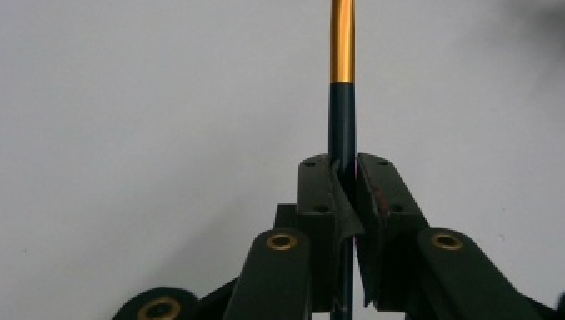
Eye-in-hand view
How far is point <294, 254> away from the point at pixel <342, 94>? Use cm. Format: JSON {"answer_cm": 5.2}
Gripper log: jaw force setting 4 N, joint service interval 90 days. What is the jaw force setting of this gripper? The jaw force setting is 4 N.
The point at pixel <342, 94> vs point <489, 104>, which is nearer the lens? Format: JSON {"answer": "point at pixel <342, 94>"}
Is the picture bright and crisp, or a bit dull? It's a bit dull and soft, with muted grey light and faint shadows.
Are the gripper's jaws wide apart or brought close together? They are brought close together around the thin rod-like object.
Estimate the camera's range to point <295, 112>. Use cm. Format: JSON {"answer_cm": 21.2}
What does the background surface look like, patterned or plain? It is a plain, pale grey surface with no real pattern, just a few faint specks.
